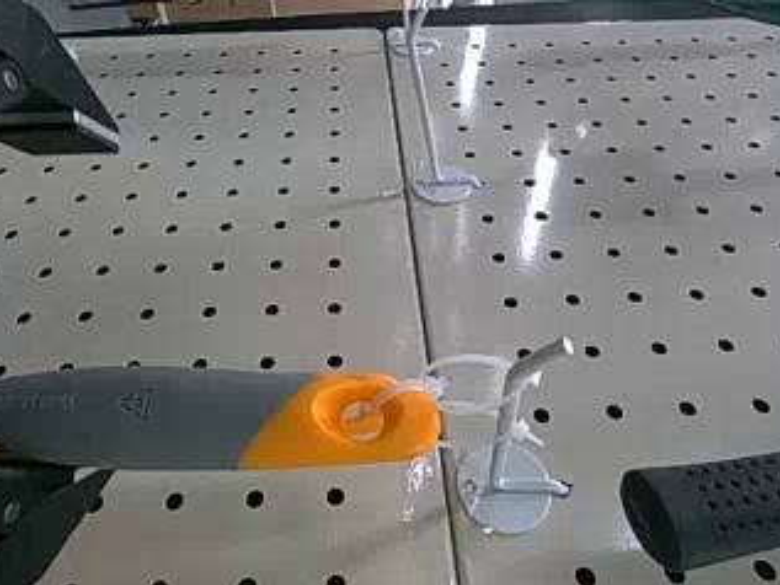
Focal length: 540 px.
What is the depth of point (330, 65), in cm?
38.3
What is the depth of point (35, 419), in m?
0.11
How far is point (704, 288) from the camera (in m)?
0.25
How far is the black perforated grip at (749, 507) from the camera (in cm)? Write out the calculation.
Real span ≈ 2.3 cm
Edges: (743, 457), (756, 552)
Span in pixels = √((756 − 743)² + (552 − 457)²) = 96 px
Distance = focal length × real span ÷ span in pixels = 540 × 2.3 ÷ 96 = 12.9 cm
